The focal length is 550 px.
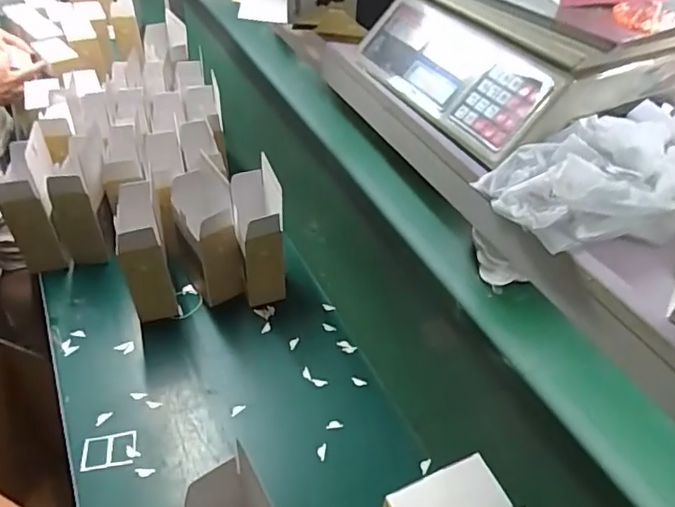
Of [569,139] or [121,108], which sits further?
[121,108]

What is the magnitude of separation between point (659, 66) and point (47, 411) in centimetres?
110.2

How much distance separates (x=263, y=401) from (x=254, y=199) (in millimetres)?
308

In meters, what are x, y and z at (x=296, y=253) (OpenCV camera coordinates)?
(-0.077, 0.000, 1.024)

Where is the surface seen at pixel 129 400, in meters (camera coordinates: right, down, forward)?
(-0.302, 0.213, 0.818)

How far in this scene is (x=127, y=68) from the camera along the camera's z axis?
1.063m

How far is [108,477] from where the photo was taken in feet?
2.453

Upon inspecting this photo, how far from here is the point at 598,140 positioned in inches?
18.73

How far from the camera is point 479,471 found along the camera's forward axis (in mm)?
600

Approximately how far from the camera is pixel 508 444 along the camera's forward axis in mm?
854

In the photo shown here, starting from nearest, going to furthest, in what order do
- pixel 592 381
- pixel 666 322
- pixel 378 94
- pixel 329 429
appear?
pixel 666 322 < pixel 378 94 < pixel 329 429 < pixel 592 381

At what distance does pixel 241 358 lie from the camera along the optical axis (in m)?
0.876

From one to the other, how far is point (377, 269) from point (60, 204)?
0.550 meters

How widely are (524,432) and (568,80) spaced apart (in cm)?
58.1

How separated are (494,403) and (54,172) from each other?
0.803 meters

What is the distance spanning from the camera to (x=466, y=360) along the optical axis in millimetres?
913

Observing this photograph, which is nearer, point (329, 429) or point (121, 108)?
point (329, 429)

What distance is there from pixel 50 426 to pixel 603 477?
937mm

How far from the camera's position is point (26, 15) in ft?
4.538

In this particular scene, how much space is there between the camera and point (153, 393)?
83.3cm

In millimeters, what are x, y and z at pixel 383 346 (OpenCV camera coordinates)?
(76, 154, 913)

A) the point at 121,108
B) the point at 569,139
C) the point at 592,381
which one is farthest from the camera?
the point at 121,108
